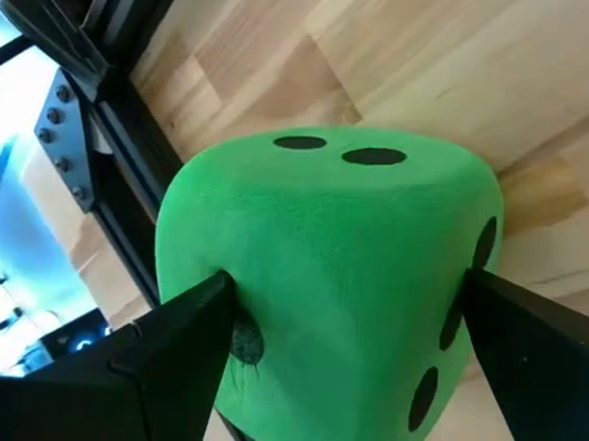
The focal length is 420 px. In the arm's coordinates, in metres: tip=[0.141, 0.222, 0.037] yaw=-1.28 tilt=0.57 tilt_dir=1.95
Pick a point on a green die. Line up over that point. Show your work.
Green die: pixel (453, 274)
Going straight down, the gripper lands at: (353, 285)
Offset right in the picture ≈ 0.023 m
Offset up in the picture ≈ 0.009 m
Picture right, in the arm's axes = (cos(yaw), sin(yaw)) = (cos(-1.28), sin(-1.28)) = (0.287, -0.958)
Picture up, in the arm's axes = (-sin(yaw), cos(yaw)) = (0.958, 0.287)
Move = offset right * picture right + offset up * picture up = 0.023 * (0.287, -0.958) + 0.009 * (0.958, 0.287) = (0.015, -0.019) m
Target = tip + move = (0.141, 0.222) + (0.015, -0.019) = (0.156, 0.203) m
Distance to move = sqrt(0.015^2 + (-0.019)^2) = 0.024 m
Lined up before moving (within 0.02 m)? 0.024 >= 0.02, so no
